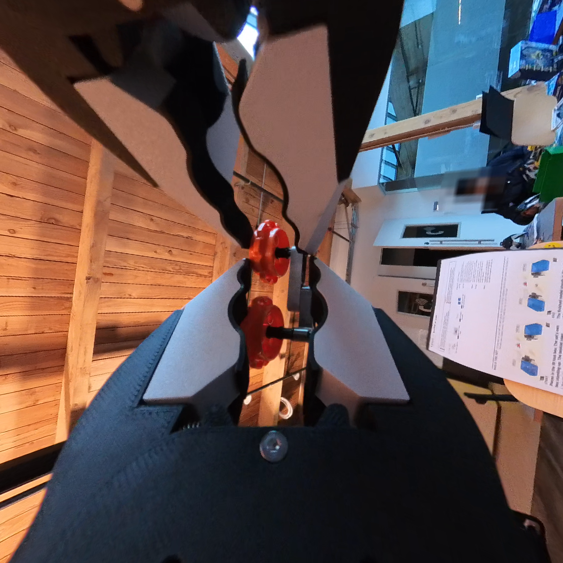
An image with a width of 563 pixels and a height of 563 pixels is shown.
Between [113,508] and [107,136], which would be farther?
[107,136]

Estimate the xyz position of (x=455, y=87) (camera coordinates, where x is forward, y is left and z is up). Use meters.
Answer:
(3.696, -2.719, 3.040)

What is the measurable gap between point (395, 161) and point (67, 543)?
5340 mm

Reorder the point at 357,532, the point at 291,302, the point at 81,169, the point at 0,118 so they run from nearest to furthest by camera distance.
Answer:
the point at 357,532 → the point at 291,302 → the point at 0,118 → the point at 81,169

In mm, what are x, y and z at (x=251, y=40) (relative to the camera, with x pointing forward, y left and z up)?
(2274, 292, 2322)

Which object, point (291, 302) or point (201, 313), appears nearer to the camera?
point (201, 313)

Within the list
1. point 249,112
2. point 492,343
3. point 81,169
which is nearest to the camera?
point 249,112

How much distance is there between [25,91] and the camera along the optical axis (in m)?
1.504

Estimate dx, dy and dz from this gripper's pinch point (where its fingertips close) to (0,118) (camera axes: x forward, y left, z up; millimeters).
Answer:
(1278, 1701, 974)

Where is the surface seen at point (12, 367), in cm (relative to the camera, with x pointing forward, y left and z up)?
(157.0, 178.6, -57.0)

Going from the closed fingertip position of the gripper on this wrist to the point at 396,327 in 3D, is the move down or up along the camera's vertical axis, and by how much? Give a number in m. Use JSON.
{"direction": "down", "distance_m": 0.031}

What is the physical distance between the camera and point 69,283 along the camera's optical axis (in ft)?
5.790

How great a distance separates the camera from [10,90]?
1.452 metres

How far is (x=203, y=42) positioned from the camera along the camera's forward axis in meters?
0.080

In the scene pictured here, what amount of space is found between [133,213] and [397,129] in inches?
120.54

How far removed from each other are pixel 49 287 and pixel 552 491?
5530 mm

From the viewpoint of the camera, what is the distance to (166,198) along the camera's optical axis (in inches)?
90.35

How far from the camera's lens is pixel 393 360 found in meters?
0.073

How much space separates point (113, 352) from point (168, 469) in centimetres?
250.4

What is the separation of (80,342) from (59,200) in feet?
3.350

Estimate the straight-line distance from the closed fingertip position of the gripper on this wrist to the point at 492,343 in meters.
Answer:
0.635

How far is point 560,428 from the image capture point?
2.753m

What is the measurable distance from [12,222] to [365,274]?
4799 millimetres

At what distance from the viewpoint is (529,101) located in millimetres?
1556

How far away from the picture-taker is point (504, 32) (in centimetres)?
338.3

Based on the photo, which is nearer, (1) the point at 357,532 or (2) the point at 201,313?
(1) the point at 357,532

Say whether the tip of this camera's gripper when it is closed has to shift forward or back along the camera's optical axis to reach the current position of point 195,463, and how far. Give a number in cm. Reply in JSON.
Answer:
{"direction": "back", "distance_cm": 10.5}
